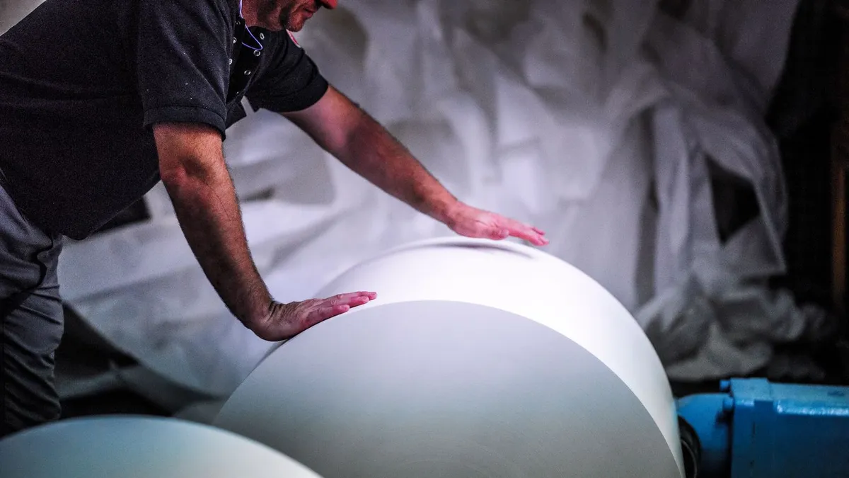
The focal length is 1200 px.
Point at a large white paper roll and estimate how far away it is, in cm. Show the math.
Pixel: (467, 373)
Opposite edges: (250, 377), (663, 377)
Apparent span = 663 - 250 = 413 px
Physical span ≈ 66.0 cm
Depth = focal length · physical span / apparent span = 1200 · 66.0 / 413 = 191.8 cm
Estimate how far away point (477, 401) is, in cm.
190.5
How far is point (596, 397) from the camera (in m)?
1.879
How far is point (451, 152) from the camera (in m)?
2.719
